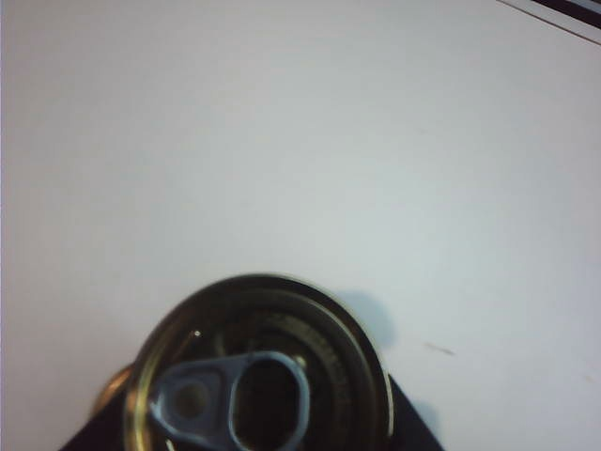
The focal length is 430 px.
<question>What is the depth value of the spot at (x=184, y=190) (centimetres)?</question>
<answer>approx. 27.3 centimetres</answer>
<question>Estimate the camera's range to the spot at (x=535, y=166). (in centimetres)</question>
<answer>approx. 26.0 centimetres</answer>
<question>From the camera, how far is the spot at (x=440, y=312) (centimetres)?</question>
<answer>approx. 22.4 centimetres</answer>
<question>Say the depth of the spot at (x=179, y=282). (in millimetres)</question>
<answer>approx. 243 millimetres</answer>
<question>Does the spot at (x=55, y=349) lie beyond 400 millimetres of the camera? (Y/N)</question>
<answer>N</answer>
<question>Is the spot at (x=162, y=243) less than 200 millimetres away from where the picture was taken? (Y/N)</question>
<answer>N</answer>
